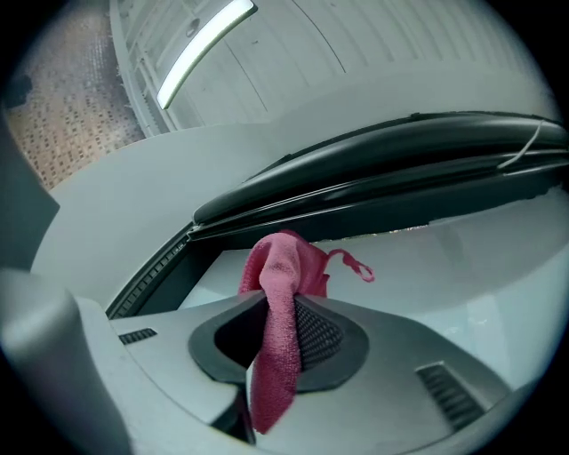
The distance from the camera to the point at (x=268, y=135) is 33in.
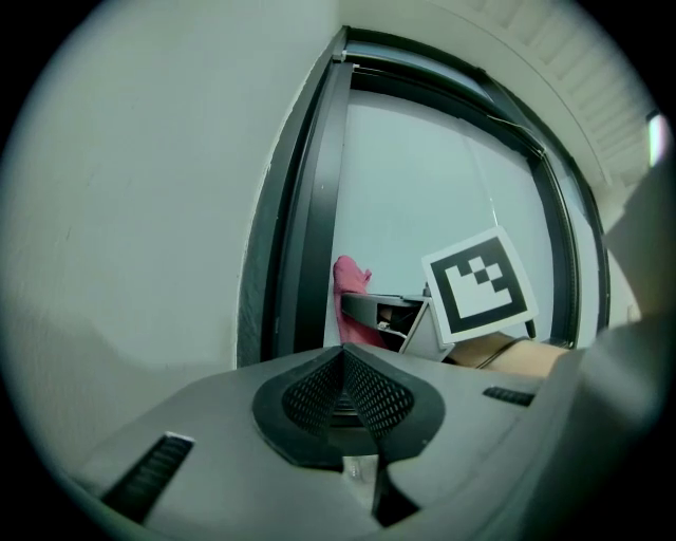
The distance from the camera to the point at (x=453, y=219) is 11in.
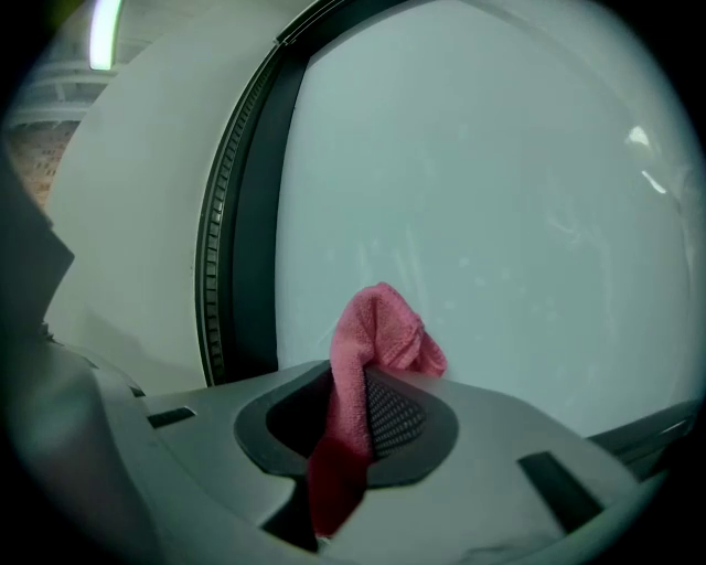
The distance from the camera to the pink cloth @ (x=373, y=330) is 4in.
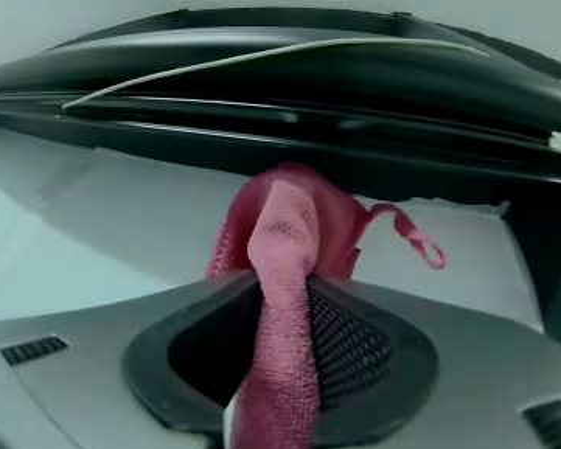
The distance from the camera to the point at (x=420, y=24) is 15in.
